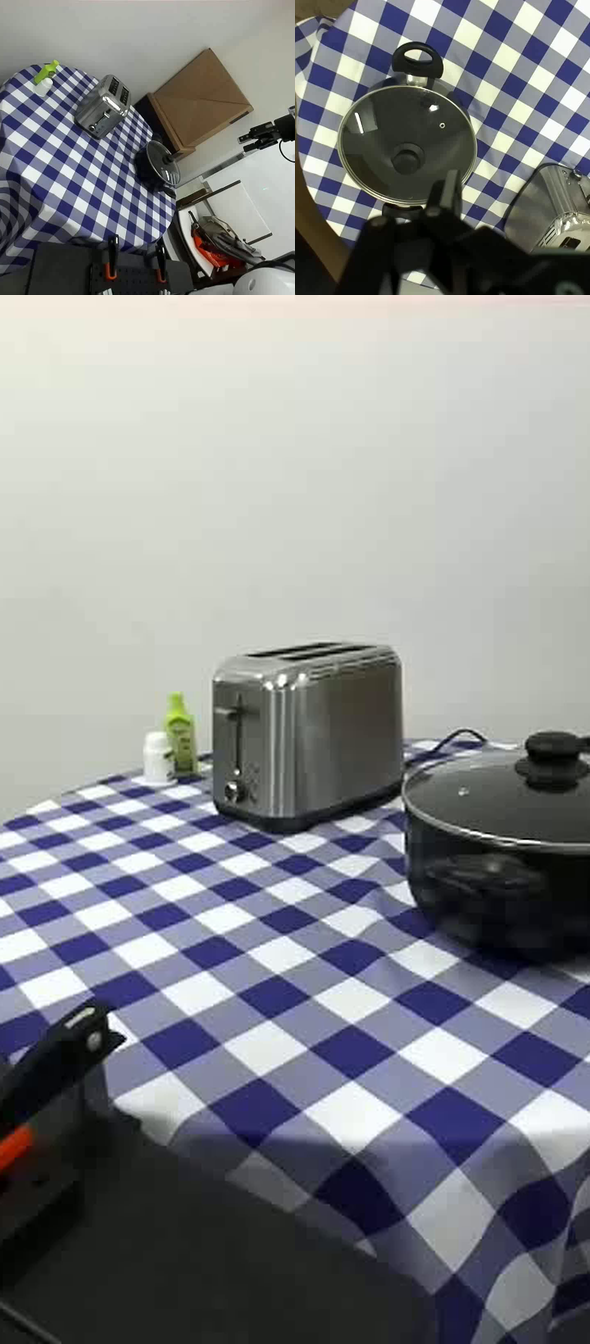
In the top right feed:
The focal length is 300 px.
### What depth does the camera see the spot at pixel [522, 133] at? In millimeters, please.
652 mm

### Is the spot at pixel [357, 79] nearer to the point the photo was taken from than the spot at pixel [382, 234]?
no

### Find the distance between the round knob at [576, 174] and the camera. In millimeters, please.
660 mm

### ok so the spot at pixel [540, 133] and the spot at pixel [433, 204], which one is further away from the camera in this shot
the spot at pixel [540, 133]

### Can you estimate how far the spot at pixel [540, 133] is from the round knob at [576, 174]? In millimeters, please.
130 mm

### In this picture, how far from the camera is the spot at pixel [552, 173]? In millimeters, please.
663 mm

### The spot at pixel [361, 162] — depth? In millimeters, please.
593 mm

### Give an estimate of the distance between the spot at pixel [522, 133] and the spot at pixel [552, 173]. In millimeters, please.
118 mm

